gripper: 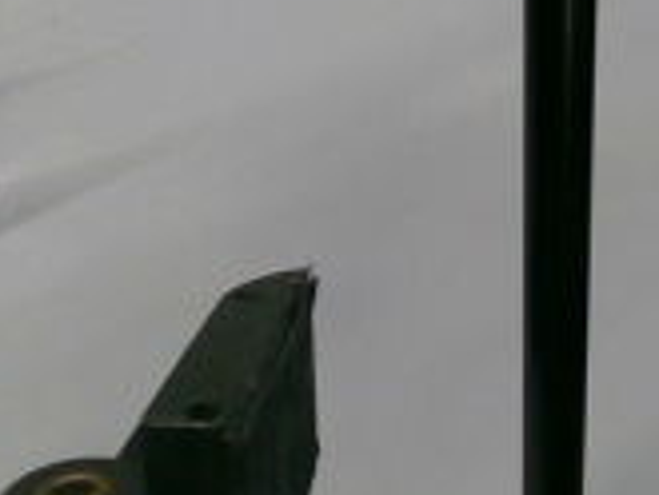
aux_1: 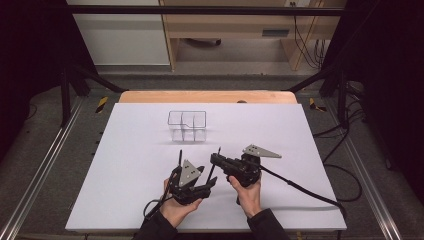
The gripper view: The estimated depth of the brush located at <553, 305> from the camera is 74mm.
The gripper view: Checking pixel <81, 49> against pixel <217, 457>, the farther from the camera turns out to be pixel <81, 49>.
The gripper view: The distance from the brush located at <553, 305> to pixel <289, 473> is 33mm.
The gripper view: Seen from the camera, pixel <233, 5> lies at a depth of 327mm.
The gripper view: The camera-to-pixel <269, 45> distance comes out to 308mm.
